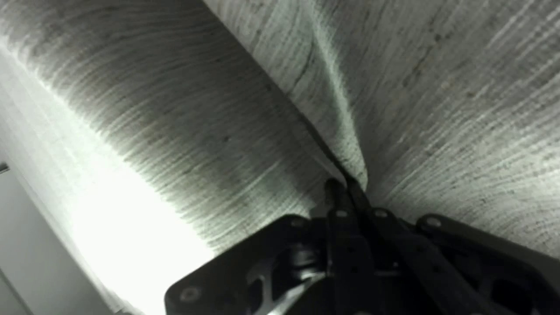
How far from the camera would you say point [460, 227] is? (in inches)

4.5 inches

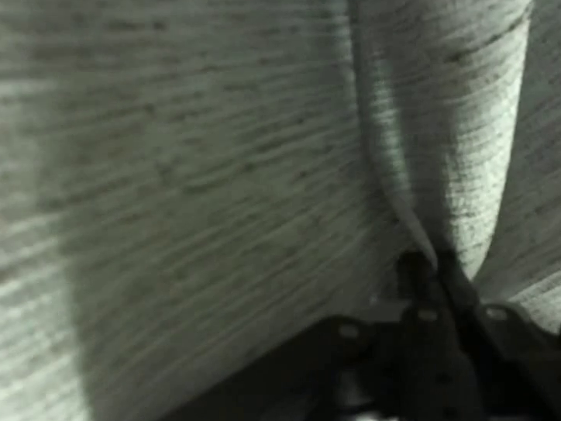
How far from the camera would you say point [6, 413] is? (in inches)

3.1 inches

